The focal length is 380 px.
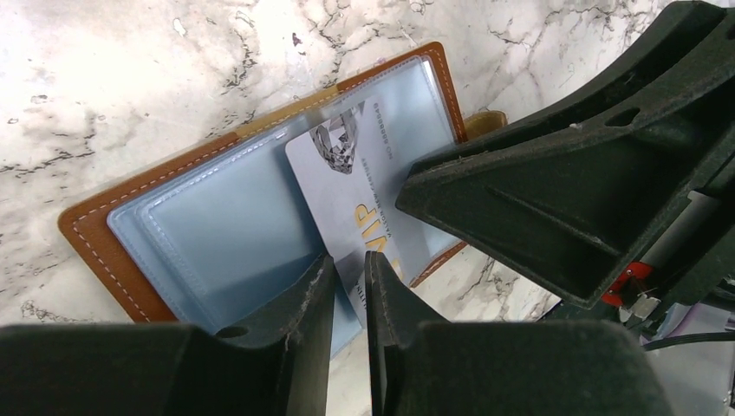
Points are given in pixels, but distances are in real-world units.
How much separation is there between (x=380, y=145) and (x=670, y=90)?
0.097 metres

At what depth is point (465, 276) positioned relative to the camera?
0.216 meters

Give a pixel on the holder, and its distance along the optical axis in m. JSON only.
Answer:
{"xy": [91, 234], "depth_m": 0.112}

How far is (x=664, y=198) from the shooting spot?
0.114m

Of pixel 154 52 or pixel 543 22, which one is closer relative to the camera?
pixel 154 52

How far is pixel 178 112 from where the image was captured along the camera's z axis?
121 millimetres

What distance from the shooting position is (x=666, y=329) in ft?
1.386

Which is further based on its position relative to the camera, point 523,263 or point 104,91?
point 523,263

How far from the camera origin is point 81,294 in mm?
115

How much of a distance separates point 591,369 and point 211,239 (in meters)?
0.124

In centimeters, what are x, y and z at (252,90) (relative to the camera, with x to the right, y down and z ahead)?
(-4.2, -4.3, 13.2)

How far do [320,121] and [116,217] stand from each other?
7.5cm

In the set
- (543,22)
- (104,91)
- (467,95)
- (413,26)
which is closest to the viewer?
(104,91)

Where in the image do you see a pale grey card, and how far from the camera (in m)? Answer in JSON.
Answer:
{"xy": [347, 173], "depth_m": 0.149}

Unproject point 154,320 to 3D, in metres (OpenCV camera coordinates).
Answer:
(-0.073, 0.036, 0.126)

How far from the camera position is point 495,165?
0.133 metres

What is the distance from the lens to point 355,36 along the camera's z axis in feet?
0.494

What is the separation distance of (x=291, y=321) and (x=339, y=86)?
102 millimetres

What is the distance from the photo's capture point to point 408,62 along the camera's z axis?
0.538ft
